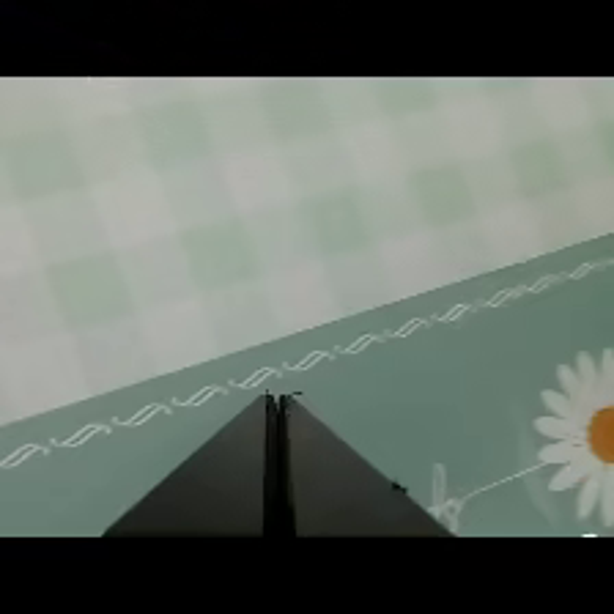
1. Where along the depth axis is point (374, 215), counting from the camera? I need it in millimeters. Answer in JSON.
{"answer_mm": 424}
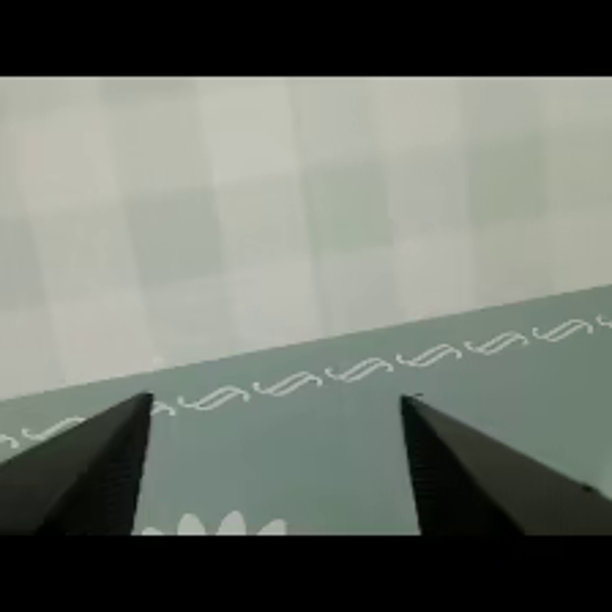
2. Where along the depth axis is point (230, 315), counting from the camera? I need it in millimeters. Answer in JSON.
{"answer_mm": 301}
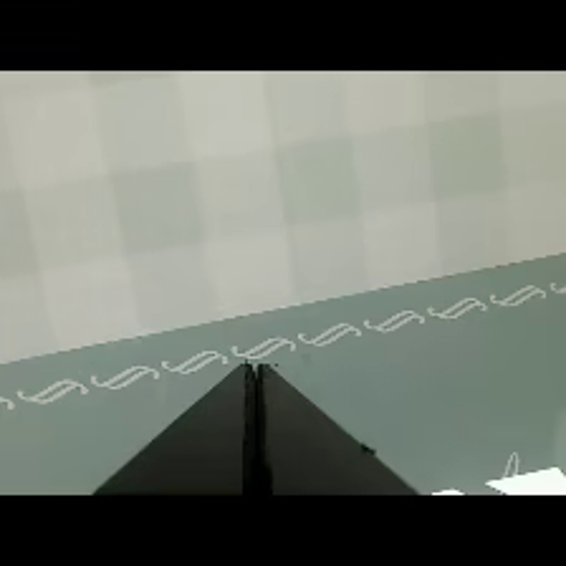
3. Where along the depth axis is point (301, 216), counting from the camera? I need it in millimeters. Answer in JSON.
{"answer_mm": 302}
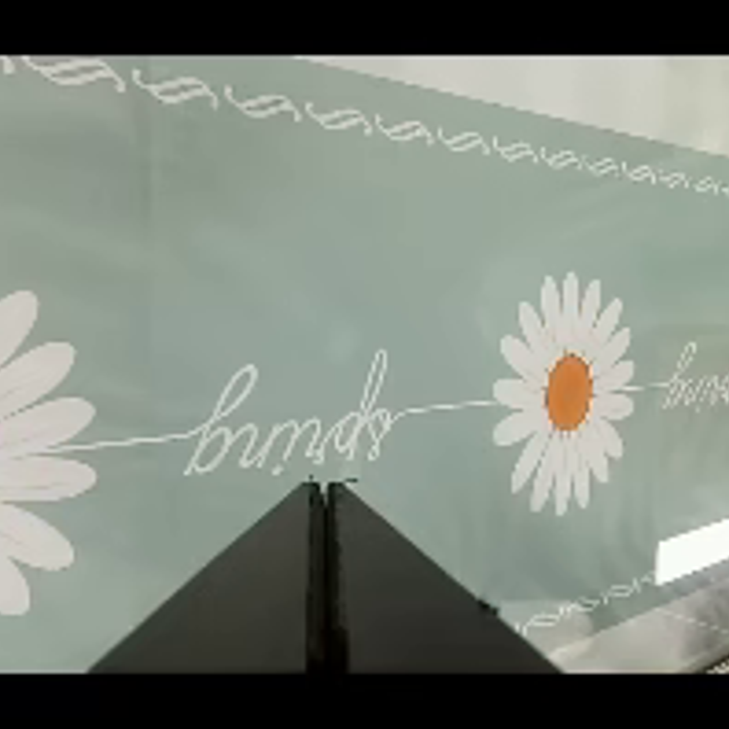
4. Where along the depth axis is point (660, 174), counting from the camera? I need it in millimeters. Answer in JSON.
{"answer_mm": 496}
